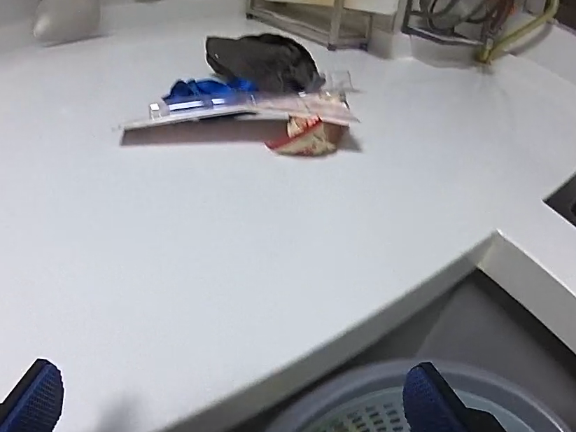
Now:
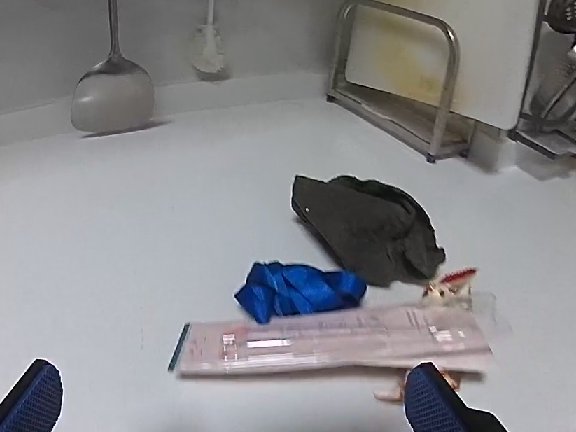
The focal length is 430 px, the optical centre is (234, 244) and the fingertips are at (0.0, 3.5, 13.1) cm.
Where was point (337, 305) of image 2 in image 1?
[237, 96]
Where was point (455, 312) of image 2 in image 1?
[330, 103]
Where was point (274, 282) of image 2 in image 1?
[191, 88]
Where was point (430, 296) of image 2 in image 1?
[309, 96]
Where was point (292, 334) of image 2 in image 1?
[201, 100]
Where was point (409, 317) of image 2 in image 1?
[291, 100]
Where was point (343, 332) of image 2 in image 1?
[239, 102]
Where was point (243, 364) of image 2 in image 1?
[165, 118]
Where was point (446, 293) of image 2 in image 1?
[324, 96]
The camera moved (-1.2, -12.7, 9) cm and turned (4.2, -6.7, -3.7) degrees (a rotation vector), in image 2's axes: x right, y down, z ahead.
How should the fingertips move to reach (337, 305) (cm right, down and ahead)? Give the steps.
Match in image 1: (237, 96)
Lens distortion: small
Without the rotation = (237, 96) rotated by (-4.2, 6.7, 3.7) degrees = (295, 131)
Shift in y = 131 - 305 = -174 px
Pixels from centre = 131 - 244 = -113 px
Depth = (focal length * move down - pixels from centre * move ahead) / shift = (430 * (-12.7) - (-113) * 9) / (-174) = (-5461 - (-1017)) / (-174) = -4444 / (-174) = 25.5 cm
Right of the camera: about 6.3 cm
Down from the camera: about 3.7 cm
Offset = (right, down, depth) - fingertips = (6.3, 3.7, 25.5) - (0.0, 3.5, 13.1) = (6.3, 0.2, 12.4) cm
Between the fingers? no
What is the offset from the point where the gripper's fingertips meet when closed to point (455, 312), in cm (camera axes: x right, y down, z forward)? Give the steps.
Match in image 1: (330, 103)
Lens distortion: too large to triangulate
Depth: about 23.8 cm
Right of the camera: about 13.7 cm
Down from the camera: about 4.2 cm
Offset = (right, down, depth) - fingertips = (13.7, 4.2, 23.8) - (0.0, 3.5, 13.1) = (13.7, 0.7, 10.7) cm
Between the fingers? no
